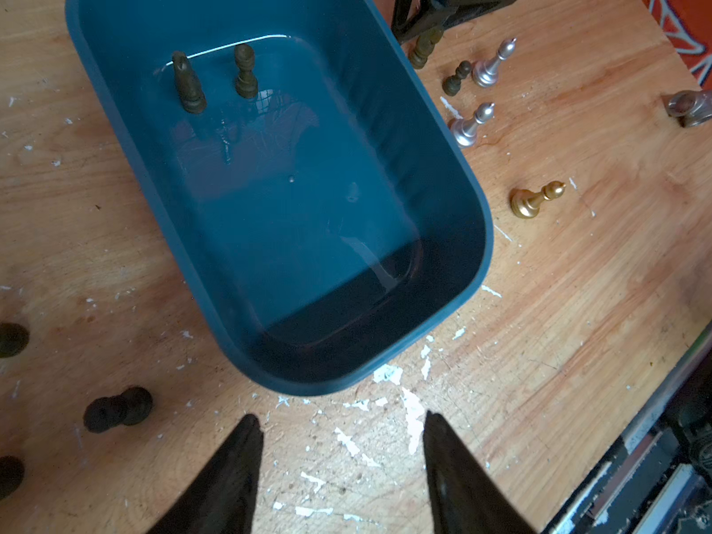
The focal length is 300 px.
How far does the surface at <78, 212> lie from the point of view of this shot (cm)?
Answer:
Maybe 17.1 centimetres.
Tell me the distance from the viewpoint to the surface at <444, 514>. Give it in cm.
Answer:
Its depth is about 8.2 centimetres.
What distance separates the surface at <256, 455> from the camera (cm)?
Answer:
It's roughly 9.1 centimetres from the lens.
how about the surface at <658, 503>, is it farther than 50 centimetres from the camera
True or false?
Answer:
False
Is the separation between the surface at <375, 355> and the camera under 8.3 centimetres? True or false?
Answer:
False
